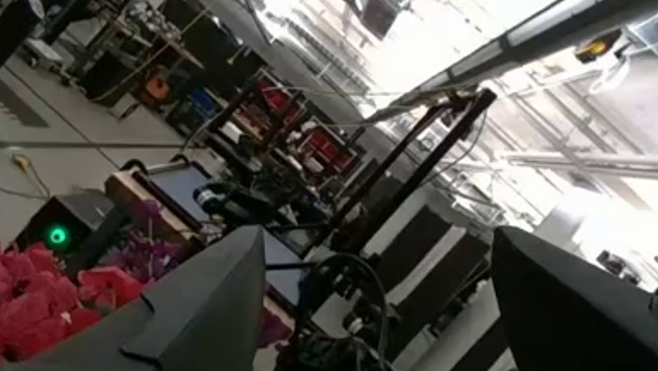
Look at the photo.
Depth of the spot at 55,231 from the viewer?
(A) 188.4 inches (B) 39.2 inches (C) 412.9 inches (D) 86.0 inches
(D)
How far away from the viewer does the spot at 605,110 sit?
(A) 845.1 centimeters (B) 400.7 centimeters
(B)
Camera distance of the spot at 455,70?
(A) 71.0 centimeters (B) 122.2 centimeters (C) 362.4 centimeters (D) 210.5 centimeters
(C)
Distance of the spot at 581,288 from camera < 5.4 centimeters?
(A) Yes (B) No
(B)
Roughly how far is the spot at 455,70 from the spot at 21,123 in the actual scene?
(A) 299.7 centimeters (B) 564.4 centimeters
(A)
